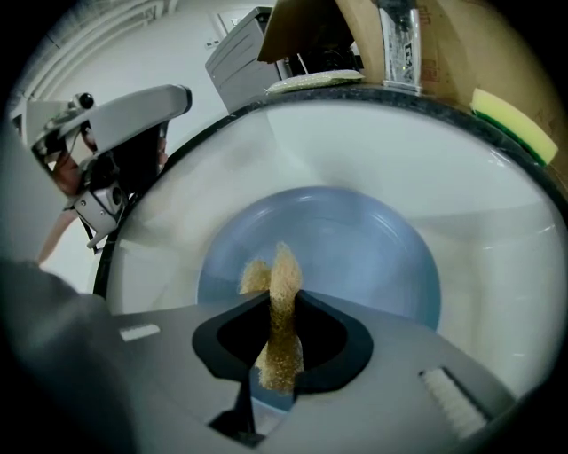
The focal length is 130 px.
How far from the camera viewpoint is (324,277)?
15.8cm

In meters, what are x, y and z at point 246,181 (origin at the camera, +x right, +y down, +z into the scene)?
(-0.070, -0.075, 0.224)

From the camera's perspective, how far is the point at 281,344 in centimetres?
8.6

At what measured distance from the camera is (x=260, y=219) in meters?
0.183

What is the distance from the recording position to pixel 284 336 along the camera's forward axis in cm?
8.7

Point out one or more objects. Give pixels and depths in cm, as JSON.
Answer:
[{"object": "tan sponge", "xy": [279, 305], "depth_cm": 9.2}, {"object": "plate", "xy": [364, 252], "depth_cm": 15.9}]

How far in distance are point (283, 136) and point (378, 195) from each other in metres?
0.186

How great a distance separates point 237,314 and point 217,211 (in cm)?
18.6

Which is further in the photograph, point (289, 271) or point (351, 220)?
point (351, 220)

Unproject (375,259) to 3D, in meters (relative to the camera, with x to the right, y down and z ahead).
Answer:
(0.117, 0.046, 0.152)

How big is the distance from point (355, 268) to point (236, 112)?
0.304 m

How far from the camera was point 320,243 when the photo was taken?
176 millimetres

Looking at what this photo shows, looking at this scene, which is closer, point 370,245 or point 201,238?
point 370,245

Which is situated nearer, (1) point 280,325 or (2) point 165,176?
(1) point 280,325

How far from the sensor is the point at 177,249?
182 millimetres

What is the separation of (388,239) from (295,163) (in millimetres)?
197

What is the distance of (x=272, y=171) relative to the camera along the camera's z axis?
23.5cm

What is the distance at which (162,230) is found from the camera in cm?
17.6
